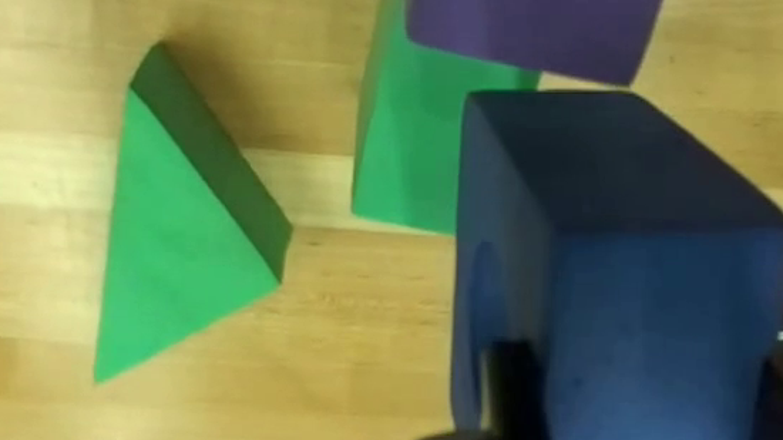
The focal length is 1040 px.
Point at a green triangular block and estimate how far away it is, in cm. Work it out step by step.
Position in the image: (202, 229)
Edge pixels: (113, 210), (291, 231)
Size in the image = √((291 − 113)² + (231 − 210)²) = 179 px
Physical size ≈ 5.6 cm
Distance = focal length × physical size ÷ size in the image = 1040 × 5.6 ÷ 179 = 32.5 cm
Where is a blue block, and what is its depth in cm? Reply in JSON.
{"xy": [625, 247], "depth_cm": 14.5}
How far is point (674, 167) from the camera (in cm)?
17.0
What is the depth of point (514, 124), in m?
0.19
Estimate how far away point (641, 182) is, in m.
0.16
